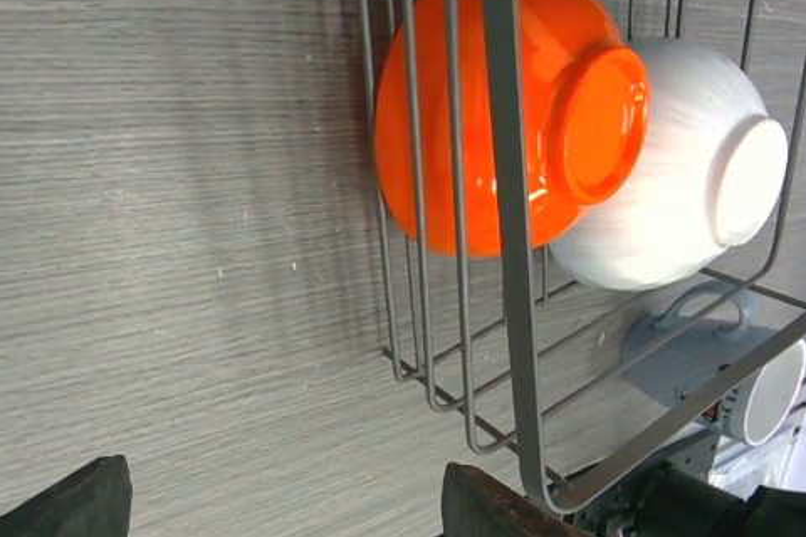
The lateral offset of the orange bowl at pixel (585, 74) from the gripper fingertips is 10 cm right.
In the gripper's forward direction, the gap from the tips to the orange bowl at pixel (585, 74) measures 14 cm.
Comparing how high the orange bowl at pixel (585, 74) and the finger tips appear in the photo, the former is higher.
